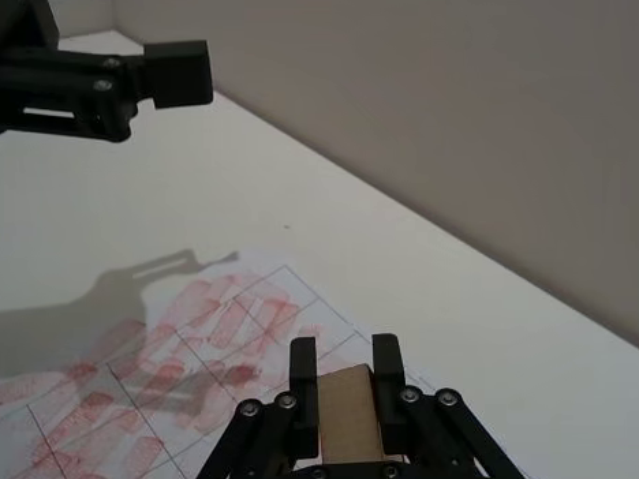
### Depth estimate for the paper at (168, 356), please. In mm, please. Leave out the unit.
297

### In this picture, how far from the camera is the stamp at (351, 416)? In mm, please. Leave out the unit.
150

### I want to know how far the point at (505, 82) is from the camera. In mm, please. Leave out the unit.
310

